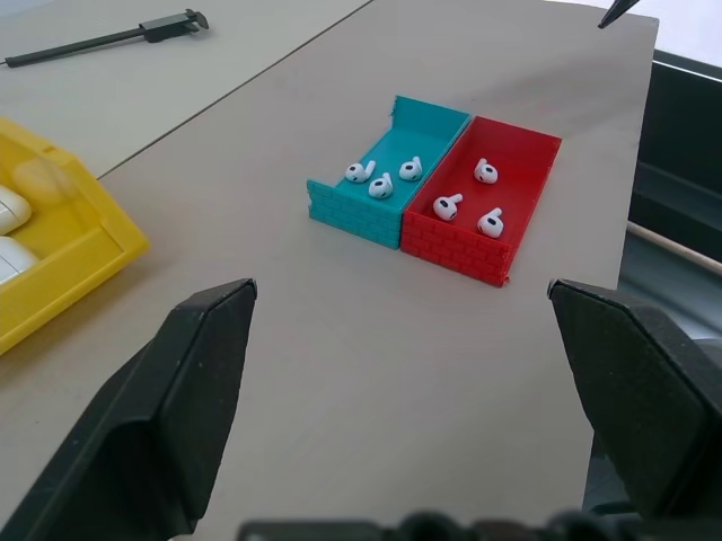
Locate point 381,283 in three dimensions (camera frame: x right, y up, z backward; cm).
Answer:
(1.4, -0.6, -27.9)

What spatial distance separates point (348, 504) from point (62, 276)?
0.610 ft

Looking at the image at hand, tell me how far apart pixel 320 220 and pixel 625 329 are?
25.5 centimetres

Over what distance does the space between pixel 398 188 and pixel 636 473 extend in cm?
28.5

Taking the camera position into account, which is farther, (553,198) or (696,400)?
(553,198)

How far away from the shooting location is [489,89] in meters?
0.463

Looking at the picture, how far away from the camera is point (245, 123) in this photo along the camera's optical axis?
1.335 ft

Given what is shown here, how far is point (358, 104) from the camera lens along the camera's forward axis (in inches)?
17.06

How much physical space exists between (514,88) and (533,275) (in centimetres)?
27.4

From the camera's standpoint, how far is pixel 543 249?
11.88 inches

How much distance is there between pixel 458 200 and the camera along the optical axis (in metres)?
0.325

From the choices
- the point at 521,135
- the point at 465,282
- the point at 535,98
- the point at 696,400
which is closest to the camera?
the point at 696,400

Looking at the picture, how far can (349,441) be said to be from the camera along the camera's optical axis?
0.211 meters

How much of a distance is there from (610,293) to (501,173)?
29.1 centimetres

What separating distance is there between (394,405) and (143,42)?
52.8 cm

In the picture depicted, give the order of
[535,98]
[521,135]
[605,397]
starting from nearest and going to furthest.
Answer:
[605,397] < [521,135] < [535,98]

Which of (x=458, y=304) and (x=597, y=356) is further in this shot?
(x=458, y=304)

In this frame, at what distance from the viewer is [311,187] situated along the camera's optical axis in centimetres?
30.1

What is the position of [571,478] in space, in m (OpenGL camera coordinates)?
(0.096, -0.093, -0.199)

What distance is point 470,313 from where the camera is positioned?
0.262m

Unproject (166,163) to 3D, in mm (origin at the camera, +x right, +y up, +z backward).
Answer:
(-157, 90, -363)

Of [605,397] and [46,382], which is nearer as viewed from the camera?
[605,397]

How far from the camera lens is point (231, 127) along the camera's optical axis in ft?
1.319
